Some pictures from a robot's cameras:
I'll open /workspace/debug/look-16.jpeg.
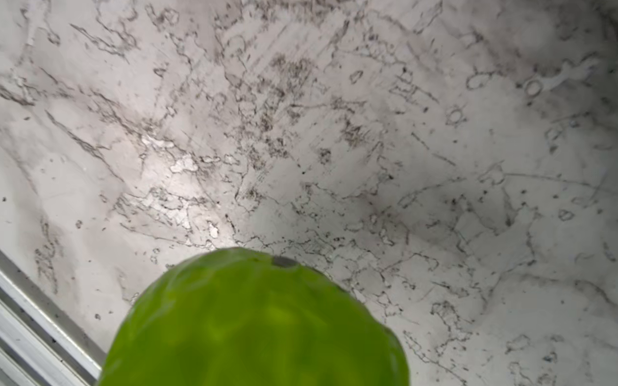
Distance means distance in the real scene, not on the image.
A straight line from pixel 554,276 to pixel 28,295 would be 266 mm long.
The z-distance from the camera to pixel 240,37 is 138 mm.
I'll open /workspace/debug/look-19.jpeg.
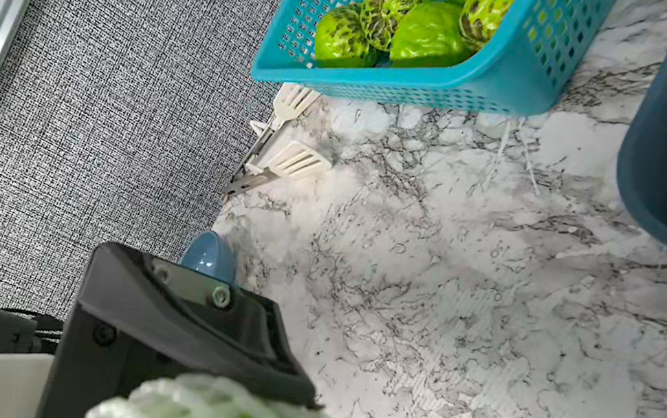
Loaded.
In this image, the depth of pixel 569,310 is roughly 328 mm.
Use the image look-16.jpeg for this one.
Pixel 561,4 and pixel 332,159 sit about 93 mm from each other.
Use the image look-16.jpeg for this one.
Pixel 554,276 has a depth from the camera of 155 mm.
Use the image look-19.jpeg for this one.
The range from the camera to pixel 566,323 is 325 mm.
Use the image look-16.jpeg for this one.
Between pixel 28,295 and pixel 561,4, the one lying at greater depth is pixel 28,295.
